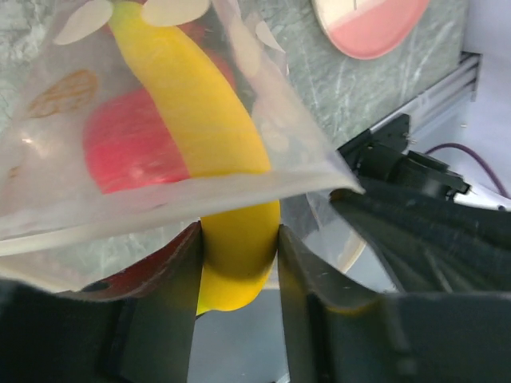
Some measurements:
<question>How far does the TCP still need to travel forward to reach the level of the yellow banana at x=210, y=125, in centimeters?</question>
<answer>Close to 1.0 cm.</answer>
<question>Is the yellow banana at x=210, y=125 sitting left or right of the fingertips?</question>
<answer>Left.</answer>
